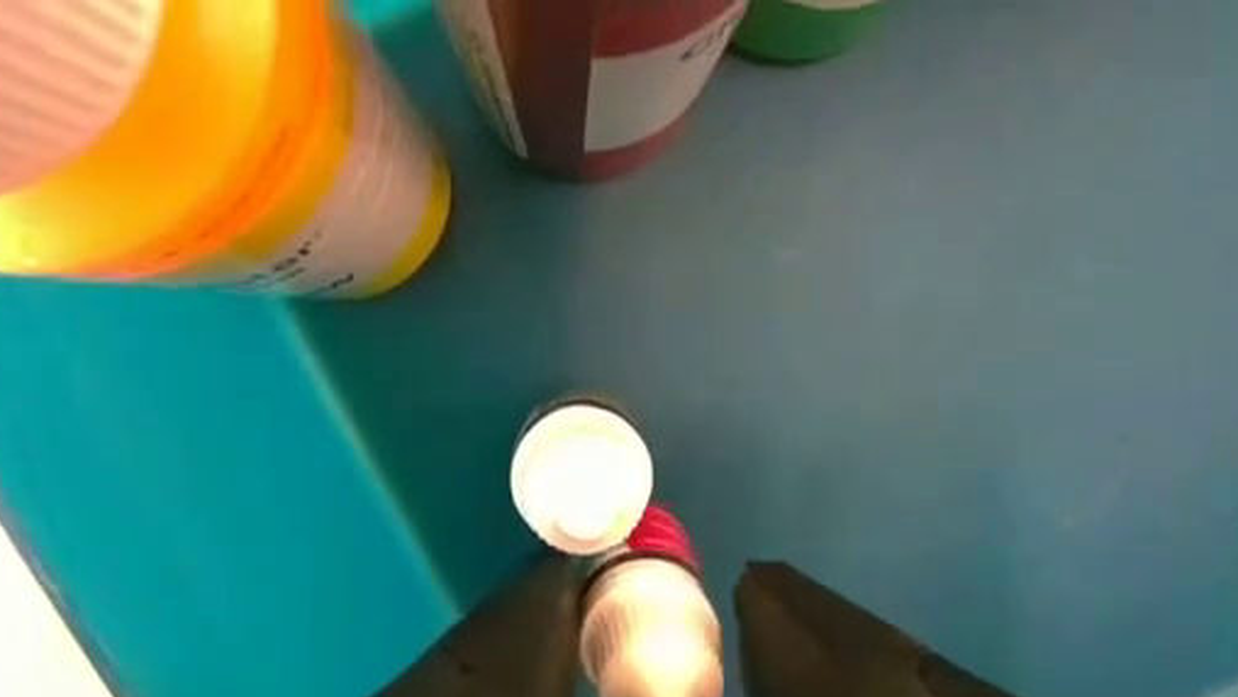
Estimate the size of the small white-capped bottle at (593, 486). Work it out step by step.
Actual size ≈ 1.8 cm
Opposite edges: (529, 422), (632, 525)
Apparent size = √((632 - 529)² + (525 - 422)²) = 146 px
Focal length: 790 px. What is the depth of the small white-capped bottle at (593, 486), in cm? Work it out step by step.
Distance from the camera = focal length × actual size / apparent size = 790 × 1.8 / 146 = 9.7 cm
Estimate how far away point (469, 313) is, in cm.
12.7
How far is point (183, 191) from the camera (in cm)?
5.0
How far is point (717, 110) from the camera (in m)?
0.12
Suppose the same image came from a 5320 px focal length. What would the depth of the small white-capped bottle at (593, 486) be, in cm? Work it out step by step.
Distance from the camera = focal length × actual size / apparent size = 5320 × 1.8 / 146 = 65.6 cm
